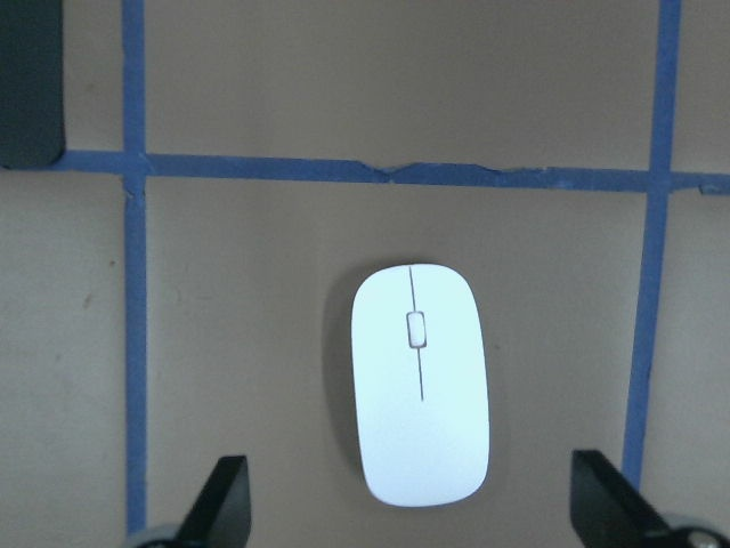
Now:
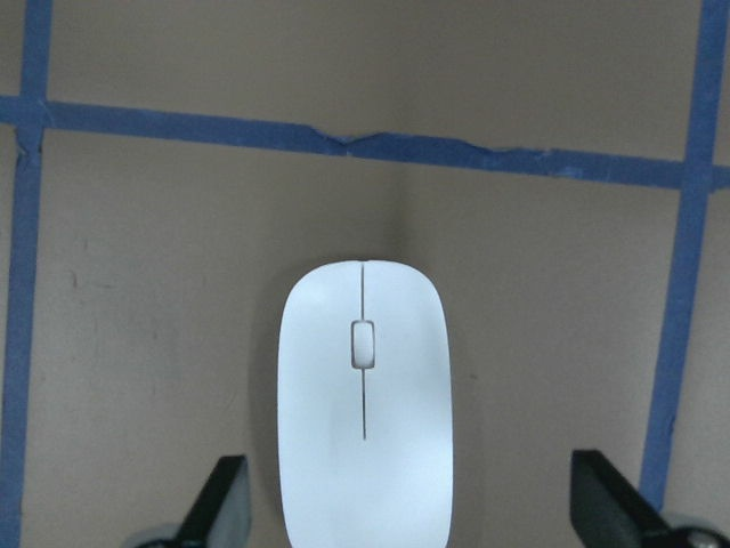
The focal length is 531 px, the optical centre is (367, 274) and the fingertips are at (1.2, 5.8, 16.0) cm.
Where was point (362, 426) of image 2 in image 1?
[421, 392]
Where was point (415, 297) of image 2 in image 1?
[452, 290]
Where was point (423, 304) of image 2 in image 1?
[459, 295]
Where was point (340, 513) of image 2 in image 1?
[406, 459]
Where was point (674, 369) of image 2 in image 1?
[648, 330]
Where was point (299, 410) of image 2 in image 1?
[371, 383]
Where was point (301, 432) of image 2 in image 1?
[373, 400]
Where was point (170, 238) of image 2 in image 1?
[254, 256]
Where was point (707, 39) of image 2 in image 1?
[662, 74]
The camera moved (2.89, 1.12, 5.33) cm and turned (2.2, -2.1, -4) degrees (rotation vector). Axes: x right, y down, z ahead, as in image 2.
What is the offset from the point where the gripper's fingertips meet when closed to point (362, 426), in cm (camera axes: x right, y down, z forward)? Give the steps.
In image 1: (421, 392)
Lens distortion: small
Corrected for the turn = (421, 392) rotated by (-2.2, 2.1, 4) degrees = (432, 418)
Shift in x = 432 - 362 = 70 px
Pixels from centre = 432 - 367 = 65 px
Depth = (focal length * move right - pixels from centre * move ahead) / shift = (531 * 2.89 - 65 * 5.33) / 70 = (1534.59 - 346.45) / 70 = 1188.14 / 70 = 17.0 cm
Right of the camera = (x - centre x) * depth / focal length = (362 - 367) * 17.0 / 531 = -0.2 cm
Down from the camera = (y - centre y) * depth / focal length = (426 - 274) * 17.0 / 531 = 4.9 cm
Offset = (right, down, depth) - fingertips = (-0.2, 4.9, 17.0) - (1.2, 5.8, 16.0) = (-1.4, -0.9, 1.0) cm
Between the fingers? maybe
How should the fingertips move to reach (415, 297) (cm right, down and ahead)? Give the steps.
In image 1: (452, 290)
Lens distortion: small
Corrected for the turn = (452, 290) rotated by (-2.2, 2.1, 4) degrees = (470, 317)
Shift in x = 470 - 415 = 55 px
Pixels from centre = 470 - 367 = 103 px
Depth = (focal length * move right - pixels from centre * move ahead) / shift = (531 * 2.89 - 103 * 5.33) / 55 = (1534.59 - 548.99) / 55 = 985.6 / 55 = 17.9 cm
Right of the camera = (x - centre x) * depth / focal length = (415 - 367) * 17.9 / 531 = 1.6 cm
Down from the camera = (y - centre y) * depth / focal length = (297 - 274) * 17.9 / 531 = 0.8 cm
Offset = (right, down, depth) - fingertips = (1.6, 0.8, 17.9) - (1.2, 5.8, 16.0) = (0.4, -5.0, 1.9) cm
Between the fingers? no
